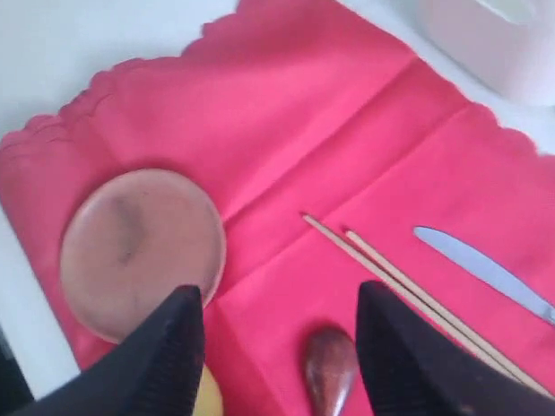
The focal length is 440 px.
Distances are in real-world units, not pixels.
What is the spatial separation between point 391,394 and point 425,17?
0.354 metres

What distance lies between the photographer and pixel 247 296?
355 mm

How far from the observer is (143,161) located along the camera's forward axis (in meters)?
0.408

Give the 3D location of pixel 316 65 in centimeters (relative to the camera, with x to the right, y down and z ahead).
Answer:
(3.5, -12.9, 39.7)

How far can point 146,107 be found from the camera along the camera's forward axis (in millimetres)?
417

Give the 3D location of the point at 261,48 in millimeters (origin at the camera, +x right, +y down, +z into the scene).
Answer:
(-15, -151, 416)

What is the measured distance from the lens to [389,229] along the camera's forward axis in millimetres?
349

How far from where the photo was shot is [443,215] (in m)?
0.344

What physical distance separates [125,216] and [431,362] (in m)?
0.353

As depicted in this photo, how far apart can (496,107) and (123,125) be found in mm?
331

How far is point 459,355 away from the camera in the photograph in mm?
82

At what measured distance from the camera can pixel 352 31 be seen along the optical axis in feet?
1.317

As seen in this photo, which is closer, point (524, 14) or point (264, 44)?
point (524, 14)

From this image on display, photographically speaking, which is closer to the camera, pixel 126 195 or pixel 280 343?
pixel 280 343

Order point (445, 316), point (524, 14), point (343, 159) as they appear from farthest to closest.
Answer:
point (343, 159) → point (445, 316) → point (524, 14)

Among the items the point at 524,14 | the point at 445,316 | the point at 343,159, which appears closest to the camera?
the point at 524,14

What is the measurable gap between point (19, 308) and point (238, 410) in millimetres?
224

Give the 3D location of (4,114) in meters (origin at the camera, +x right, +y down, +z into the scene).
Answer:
(-0.294, -0.101, 0.475)

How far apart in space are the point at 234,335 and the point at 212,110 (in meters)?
0.200

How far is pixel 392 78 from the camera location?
0.382 m

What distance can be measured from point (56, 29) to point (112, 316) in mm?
337

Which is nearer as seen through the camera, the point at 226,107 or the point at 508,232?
the point at 508,232

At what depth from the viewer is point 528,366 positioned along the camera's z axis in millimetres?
305
